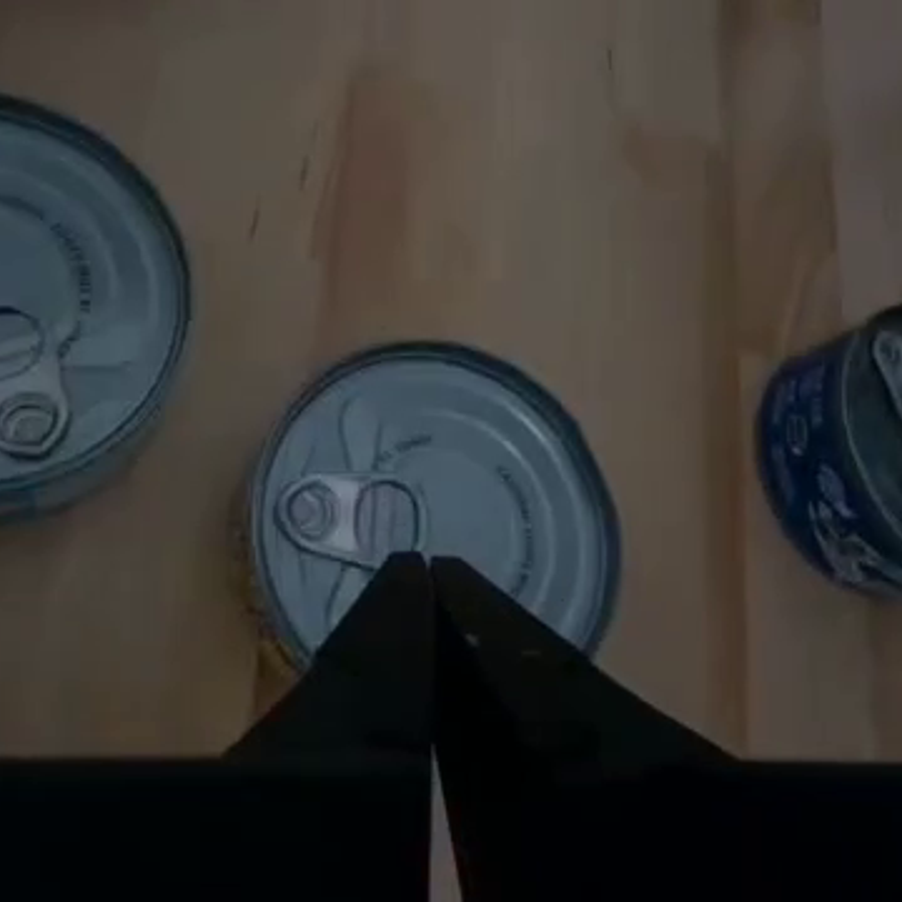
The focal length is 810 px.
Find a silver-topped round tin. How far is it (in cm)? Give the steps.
Location: (427, 509)
Endpoints: (246, 512), (606, 492)
Size in pixels = √((606 - 246)² + (512 - 492)²) = 361 px
True size ≈ 8.2 cm
Distance from the camera = focal length × true size / size in pixels = 810 × 8.2 / 361 = 18.4 cm
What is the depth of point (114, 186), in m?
0.169
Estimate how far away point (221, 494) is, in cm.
19.1
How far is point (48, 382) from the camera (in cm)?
15.5
